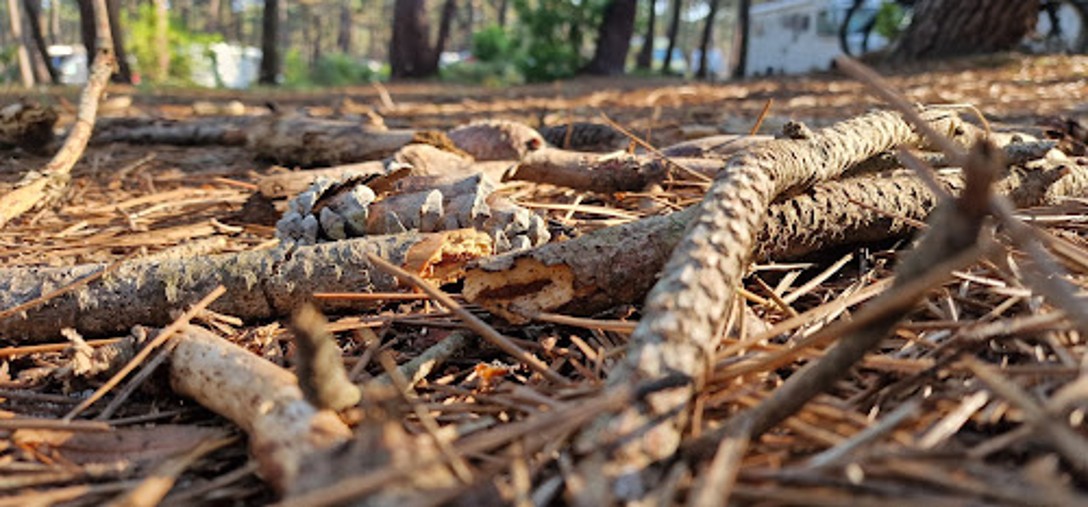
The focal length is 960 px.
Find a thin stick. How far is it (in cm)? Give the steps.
Pixel: (468, 318)
Opposite edges: (368, 253), (566, 384)
Apparent span = sqrt((566 - 368)**2 + (384 - 253)**2) = 237 px
Actual span ~ 9.4 cm
Depth = focal length * actual span / apparent span = 960 * 9.4 / 237 = 38.1 cm
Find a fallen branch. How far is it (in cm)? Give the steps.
Pixel: (723, 268)
Opposite edges: (584, 447), (862, 116)
Apparent span = sqrt((862 - 584)**2 + (447 - 116)**2) = 432 px
Actual span ~ 15.3 cm
Depth = focal length * actual span / apparent span = 960 * 15.3 / 432 = 34.0 cm
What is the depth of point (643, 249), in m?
0.42
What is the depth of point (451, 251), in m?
0.46
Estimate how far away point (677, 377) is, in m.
0.31
